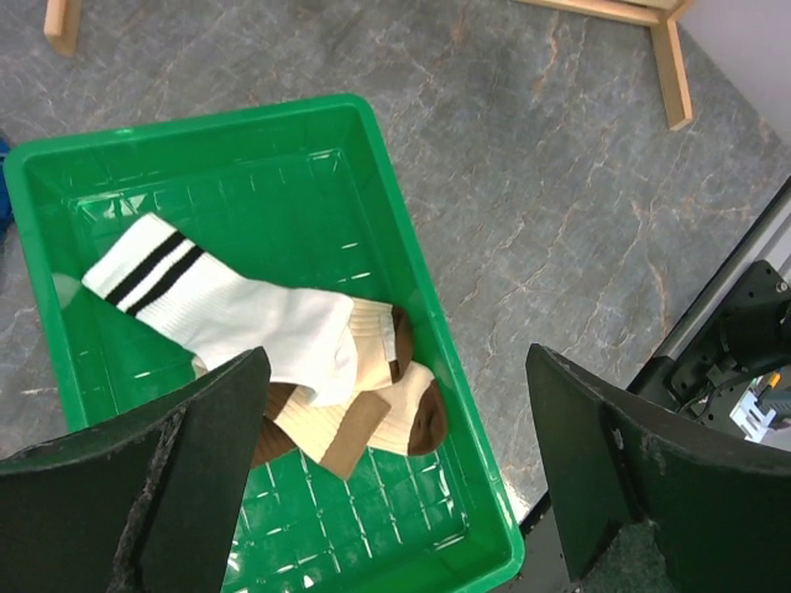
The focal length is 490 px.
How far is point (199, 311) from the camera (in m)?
0.343
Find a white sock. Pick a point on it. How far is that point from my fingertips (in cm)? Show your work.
Where the fingertips would meet: at (397, 359), depth ≈ 14.9 cm
White sock: at (155, 274), depth ≈ 34.8 cm
Ahead = object depth - fingertip depth = 34.8 - 14.9 = 19.9 cm
Right of the fingertips ≈ -17.7 cm
Down from the fingertips ≈ -3.6 cm
Total distance = √(ahead² + right² + down²) = √(19.9² + (-17.7)² + (-3.6)²) = 26.9 cm
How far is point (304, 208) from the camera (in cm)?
40.5
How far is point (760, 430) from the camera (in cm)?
48.3
